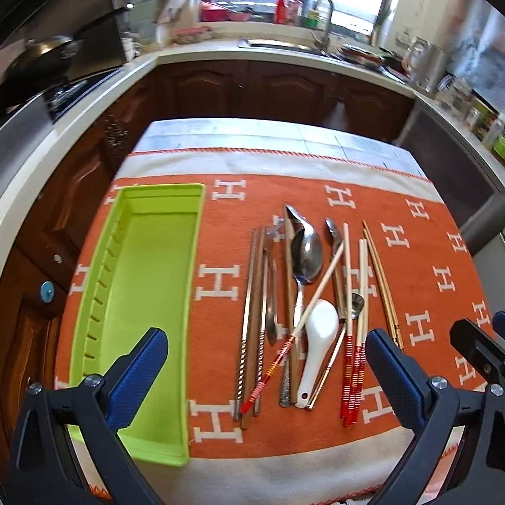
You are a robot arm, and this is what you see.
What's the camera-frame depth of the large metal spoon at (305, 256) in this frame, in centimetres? 27.3
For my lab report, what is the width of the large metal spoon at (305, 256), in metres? 0.038
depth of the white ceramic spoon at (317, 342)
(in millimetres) 227
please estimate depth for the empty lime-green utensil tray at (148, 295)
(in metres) 0.245
